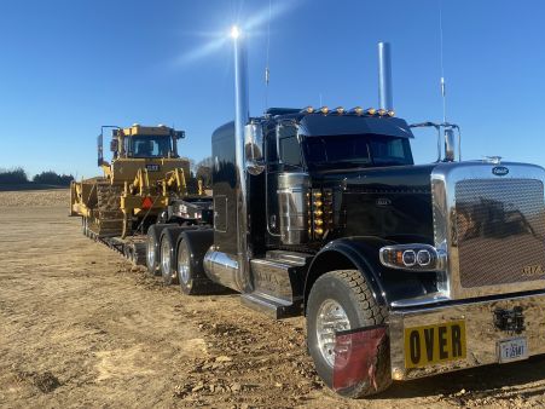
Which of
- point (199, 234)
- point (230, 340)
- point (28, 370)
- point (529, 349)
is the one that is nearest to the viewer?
point (529, 349)

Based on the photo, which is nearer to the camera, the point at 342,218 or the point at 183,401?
the point at 183,401

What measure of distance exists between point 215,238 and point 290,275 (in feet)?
8.19

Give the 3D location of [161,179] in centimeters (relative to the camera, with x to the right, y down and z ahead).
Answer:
(-251, -56, 1333)

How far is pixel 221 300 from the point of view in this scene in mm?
8665

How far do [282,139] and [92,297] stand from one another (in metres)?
4.38

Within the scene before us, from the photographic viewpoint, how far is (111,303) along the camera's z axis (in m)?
8.48

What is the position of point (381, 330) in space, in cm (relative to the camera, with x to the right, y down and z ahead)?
(77, 89, 413)

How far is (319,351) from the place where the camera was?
194 inches

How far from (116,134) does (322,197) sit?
32.6 feet

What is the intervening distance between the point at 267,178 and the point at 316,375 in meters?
2.34

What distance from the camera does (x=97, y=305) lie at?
8292mm

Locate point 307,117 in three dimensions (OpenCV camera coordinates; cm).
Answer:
(37, -92, 625)

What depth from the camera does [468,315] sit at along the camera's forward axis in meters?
4.15

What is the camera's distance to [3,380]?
5022mm

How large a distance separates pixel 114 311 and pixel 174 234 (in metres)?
2.28

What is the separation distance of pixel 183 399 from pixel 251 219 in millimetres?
2634

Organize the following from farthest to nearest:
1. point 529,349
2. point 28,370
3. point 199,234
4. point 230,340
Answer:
point 199,234 > point 230,340 > point 28,370 > point 529,349

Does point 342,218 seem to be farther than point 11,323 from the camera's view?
No

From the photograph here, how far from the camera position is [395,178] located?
16.3 ft

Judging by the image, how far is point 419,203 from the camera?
15.3 feet

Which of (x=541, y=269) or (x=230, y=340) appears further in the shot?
(x=230, y=340)

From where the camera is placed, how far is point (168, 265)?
32.3 ft
